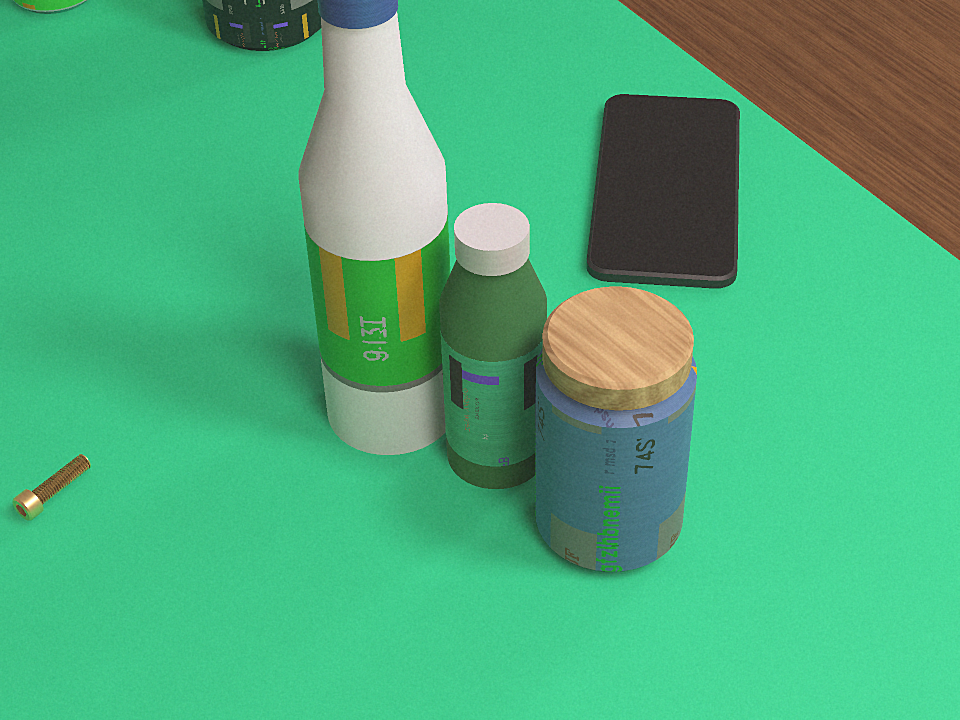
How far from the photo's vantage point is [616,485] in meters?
0.646

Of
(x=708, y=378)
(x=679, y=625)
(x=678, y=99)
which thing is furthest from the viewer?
(x=678, y=99)

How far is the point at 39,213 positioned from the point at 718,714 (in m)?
0.458

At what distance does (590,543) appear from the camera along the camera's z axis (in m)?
0.673

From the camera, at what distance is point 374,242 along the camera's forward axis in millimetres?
656

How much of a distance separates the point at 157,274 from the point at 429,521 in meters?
0.220

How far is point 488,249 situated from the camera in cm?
64.1

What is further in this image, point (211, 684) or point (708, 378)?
point (708, 378)

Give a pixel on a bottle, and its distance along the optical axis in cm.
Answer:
[375, 237], 65.4 cm

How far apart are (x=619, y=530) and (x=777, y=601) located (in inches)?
2.92

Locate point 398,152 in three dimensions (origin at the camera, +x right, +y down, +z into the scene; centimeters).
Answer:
(-3.2, -8.1, 64.0)

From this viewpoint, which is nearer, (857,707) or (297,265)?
(857,707)

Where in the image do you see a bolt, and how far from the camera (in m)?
(49, 488), 0.720 m

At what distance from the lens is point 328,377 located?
2.387 ft

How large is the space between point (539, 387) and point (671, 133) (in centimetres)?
30.4

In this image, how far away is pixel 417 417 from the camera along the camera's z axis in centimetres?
73.0

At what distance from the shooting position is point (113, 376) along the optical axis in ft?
2.568

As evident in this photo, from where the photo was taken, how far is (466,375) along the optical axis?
0.681 m

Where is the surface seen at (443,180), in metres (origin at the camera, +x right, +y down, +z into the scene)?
(-0.015, -0.073, 0.664)
